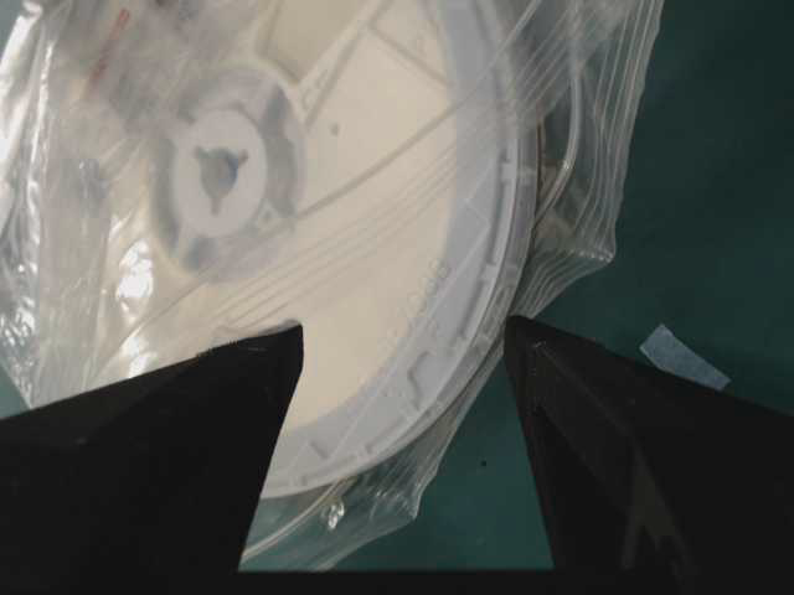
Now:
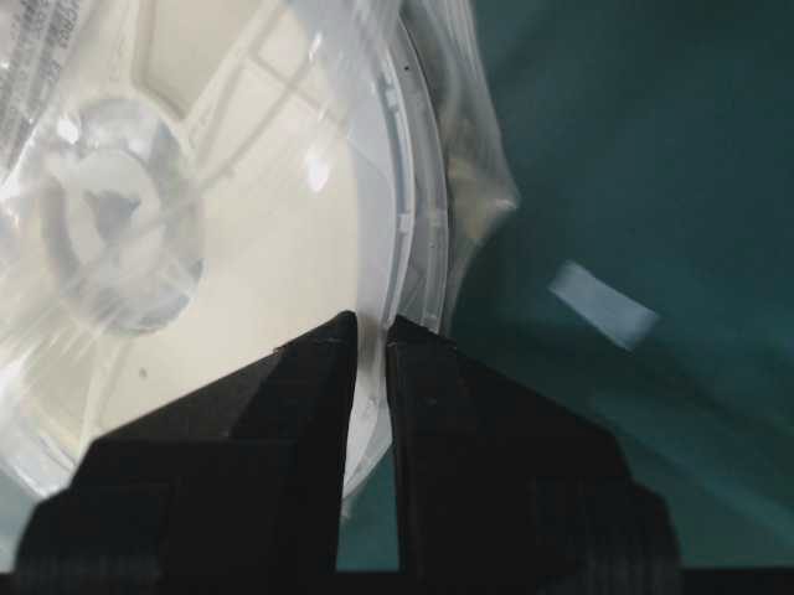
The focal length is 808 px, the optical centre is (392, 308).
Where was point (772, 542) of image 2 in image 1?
out of view
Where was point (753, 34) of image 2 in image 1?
out of view
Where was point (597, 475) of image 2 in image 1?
on the gripper
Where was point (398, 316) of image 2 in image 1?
moved
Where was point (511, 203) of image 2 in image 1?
moved
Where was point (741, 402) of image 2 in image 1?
out of view
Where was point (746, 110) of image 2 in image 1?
out of view
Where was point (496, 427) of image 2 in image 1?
on the gripper
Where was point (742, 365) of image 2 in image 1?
out of view
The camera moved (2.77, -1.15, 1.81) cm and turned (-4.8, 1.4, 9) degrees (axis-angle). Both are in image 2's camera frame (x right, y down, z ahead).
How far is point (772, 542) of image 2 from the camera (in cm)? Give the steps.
Match in image 1: out of view, so can't triangulate
Estimated depth ≈ 13.6 cm
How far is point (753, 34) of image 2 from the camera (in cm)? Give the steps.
Match in image 1: out of view, so can't triangulate
Estimated depth ≈ 12.3 cm
